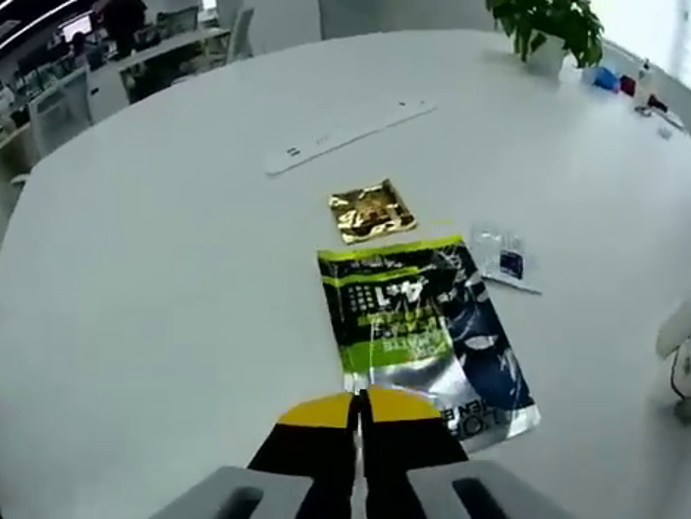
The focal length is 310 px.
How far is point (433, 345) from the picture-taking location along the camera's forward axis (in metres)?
0.188

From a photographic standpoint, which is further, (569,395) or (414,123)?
(414,123)

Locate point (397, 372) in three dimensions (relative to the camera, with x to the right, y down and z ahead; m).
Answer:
(0.031, 0.068, 0.179)

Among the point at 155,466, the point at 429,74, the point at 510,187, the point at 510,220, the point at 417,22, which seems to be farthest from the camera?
the point at 417,22

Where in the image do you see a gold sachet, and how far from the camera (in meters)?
(369,211), 0.269 meters

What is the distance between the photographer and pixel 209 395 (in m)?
0.171

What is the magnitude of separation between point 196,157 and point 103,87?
71.25 inches

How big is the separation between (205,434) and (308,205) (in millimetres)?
207

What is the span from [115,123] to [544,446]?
0.866 m

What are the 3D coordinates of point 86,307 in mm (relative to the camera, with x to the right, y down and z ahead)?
(-237, 47, 211)

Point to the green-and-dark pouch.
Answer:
(423,341)

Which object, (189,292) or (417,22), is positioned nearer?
(189,292)

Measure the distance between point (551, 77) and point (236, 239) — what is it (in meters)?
0.931

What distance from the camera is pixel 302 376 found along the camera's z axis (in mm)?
180

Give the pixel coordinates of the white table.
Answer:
[158,277]

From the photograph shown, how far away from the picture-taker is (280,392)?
17.3 centimetres

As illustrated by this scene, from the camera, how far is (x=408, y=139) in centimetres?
35.5

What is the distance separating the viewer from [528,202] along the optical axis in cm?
27.6

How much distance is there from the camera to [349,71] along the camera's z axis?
1.828 ft

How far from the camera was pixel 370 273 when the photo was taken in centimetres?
22.6
